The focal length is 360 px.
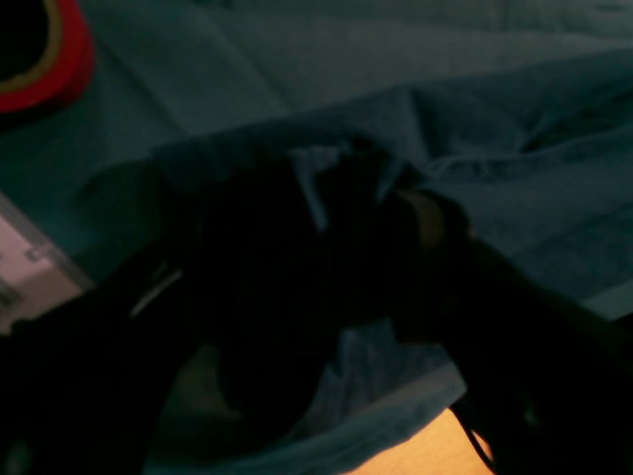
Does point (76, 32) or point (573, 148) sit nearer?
point (76, 32)

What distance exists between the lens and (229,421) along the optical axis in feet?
0.465

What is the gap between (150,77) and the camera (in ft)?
0.393

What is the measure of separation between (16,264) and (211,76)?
0.082 m

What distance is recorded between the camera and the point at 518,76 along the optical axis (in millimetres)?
169

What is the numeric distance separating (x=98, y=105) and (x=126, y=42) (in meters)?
0.022

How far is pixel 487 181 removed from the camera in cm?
16.3

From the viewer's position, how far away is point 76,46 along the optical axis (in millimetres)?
99

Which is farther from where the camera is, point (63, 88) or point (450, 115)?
point (450, 115)

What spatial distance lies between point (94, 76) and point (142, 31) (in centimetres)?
2.1

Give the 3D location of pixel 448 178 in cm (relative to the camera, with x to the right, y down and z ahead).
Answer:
(5.7, -2.6, 15.4)

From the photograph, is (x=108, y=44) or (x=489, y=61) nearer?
(x=108, y=44)

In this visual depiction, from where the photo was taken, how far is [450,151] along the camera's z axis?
152 mm

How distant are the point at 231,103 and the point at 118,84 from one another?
0.117ft

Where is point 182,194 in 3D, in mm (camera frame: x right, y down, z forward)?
(-47, -15, 127)

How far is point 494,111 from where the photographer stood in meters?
0.161

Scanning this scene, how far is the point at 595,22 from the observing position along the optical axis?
0.180 meters

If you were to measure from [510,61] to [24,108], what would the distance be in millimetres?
190

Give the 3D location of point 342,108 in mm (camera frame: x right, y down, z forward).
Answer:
(11, -51, 143)

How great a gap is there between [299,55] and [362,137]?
38 millimetres

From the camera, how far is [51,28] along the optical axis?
0.095m
